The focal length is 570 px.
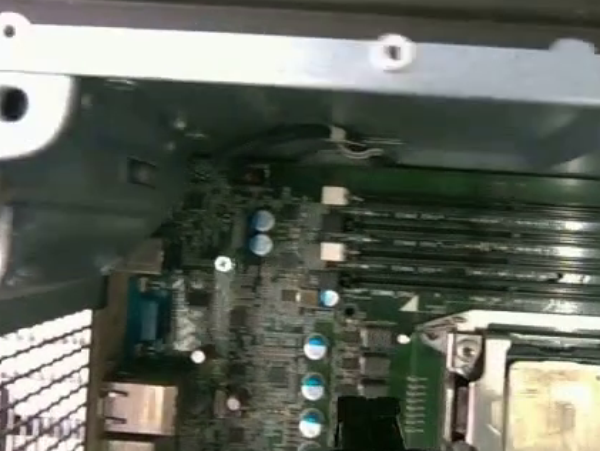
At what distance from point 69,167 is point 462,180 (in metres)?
0.152

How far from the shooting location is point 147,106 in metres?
0.131

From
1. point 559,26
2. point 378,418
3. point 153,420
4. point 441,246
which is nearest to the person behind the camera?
point 559,26

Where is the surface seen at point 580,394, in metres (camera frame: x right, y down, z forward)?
(0.104, 0.062, 0.205)

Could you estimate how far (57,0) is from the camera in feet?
0.242

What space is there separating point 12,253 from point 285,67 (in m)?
0.058

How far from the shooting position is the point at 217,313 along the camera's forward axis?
0.222 m

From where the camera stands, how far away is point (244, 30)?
0.236 ft

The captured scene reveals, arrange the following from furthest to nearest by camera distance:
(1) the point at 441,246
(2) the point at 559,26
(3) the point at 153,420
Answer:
(1) the point at 441,246, (3) the point at 153,420, (2) the point at 559,26

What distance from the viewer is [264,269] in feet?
0.723

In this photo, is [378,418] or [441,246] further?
[441,246]

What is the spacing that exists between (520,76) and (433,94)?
11 millimetres

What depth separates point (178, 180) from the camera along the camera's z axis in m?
0.173

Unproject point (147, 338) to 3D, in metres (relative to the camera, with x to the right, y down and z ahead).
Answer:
(-0.056, 0.042, 0.214)

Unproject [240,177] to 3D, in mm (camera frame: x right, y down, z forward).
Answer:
(-23, -19, 221)

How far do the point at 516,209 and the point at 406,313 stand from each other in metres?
0.058

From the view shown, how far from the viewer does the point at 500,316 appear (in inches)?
8.42

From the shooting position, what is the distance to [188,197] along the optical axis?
0.730 ft

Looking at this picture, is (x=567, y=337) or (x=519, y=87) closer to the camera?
(x=519, y=87)

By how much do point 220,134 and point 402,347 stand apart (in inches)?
4.25

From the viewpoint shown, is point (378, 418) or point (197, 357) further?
point (197, 357)

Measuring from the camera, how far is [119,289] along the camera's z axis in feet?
0.669

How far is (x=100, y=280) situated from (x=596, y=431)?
185 millimetres
